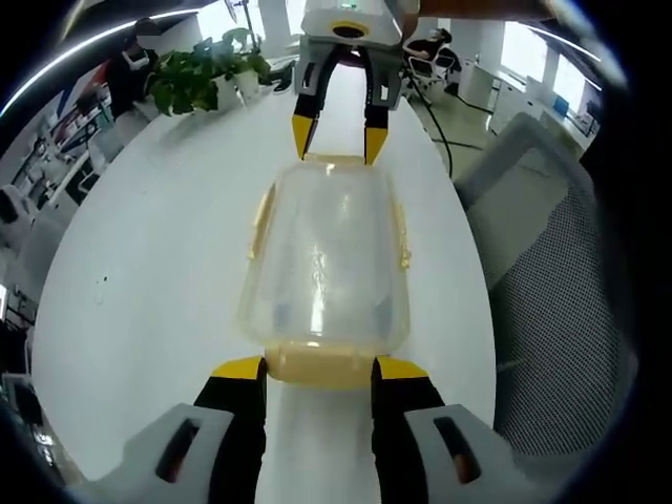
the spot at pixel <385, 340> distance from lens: 18 cm
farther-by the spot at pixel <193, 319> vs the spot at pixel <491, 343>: 4 cm
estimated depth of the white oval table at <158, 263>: 26 cm
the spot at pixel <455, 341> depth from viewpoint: 18 cm
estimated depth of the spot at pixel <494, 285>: 23 cm
